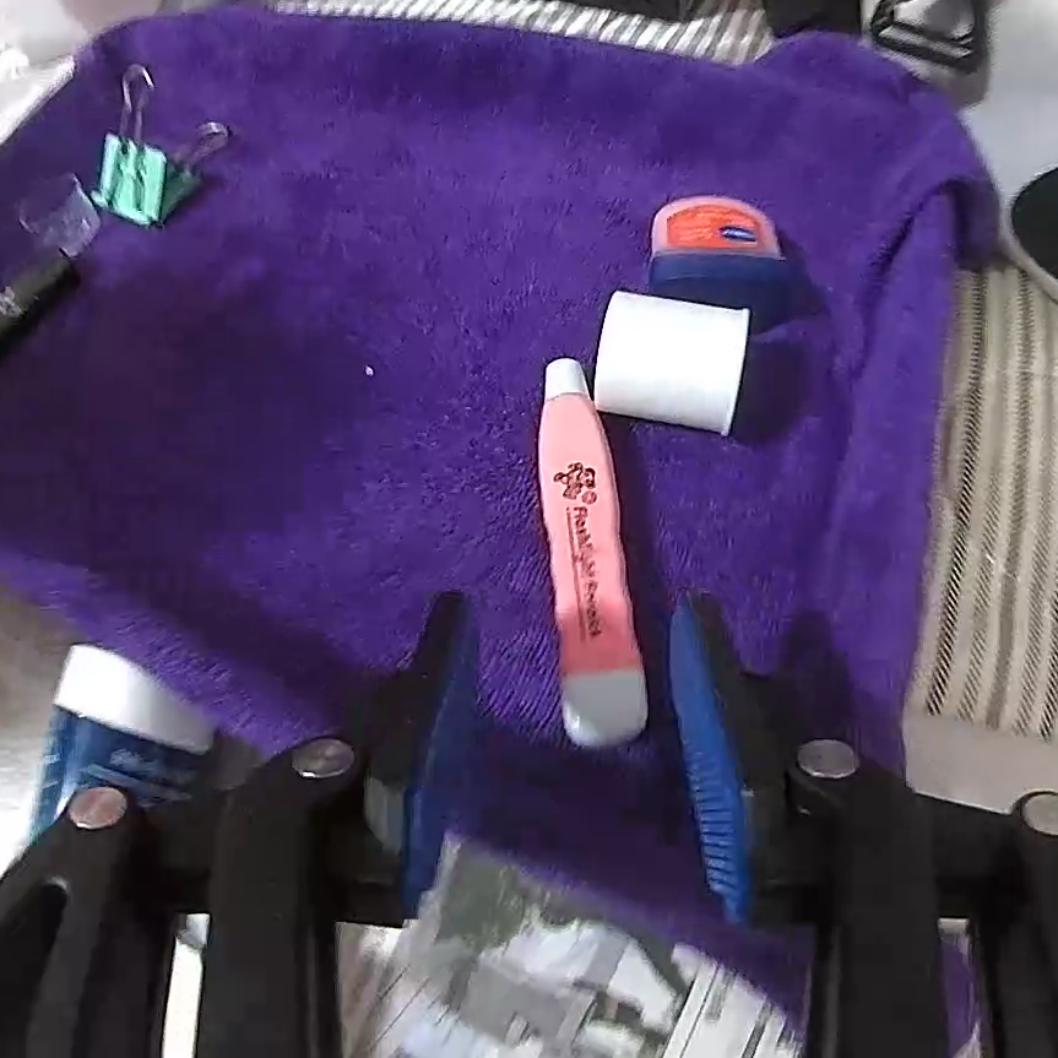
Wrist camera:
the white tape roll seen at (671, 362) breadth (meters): 0.031
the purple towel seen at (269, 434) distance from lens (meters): 0.181
